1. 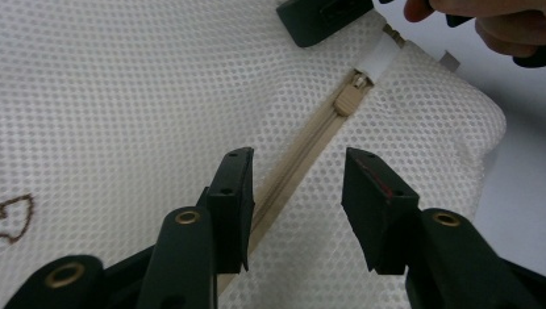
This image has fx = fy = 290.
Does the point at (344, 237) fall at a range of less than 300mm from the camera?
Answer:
yep
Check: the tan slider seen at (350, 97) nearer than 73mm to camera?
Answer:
nope
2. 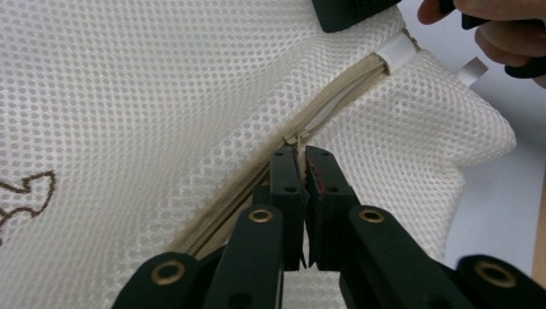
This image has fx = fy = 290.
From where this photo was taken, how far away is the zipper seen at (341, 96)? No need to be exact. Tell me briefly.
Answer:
Approximately 147mm.
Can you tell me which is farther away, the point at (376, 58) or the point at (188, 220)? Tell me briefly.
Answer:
I'd go with the point at (376, 58).
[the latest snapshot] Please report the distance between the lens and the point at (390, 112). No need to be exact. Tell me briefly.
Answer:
It's roughly 153mm from the lens.
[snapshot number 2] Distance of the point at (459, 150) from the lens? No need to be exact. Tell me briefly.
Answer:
Close to 162mm.
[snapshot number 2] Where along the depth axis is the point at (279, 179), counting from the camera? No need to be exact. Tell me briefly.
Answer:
The camera is 84mm from the point at (279, 179).
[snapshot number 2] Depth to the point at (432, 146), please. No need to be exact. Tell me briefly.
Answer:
It's 161mm away.
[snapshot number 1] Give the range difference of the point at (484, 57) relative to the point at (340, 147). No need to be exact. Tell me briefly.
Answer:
72mm, approximately.
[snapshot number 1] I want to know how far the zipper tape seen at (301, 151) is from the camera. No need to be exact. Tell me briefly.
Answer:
Roughly 154mm.
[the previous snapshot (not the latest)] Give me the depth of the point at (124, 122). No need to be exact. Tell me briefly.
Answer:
Looks like 163mm.
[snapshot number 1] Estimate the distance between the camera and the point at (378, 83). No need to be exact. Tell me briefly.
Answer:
169mm, roughly.
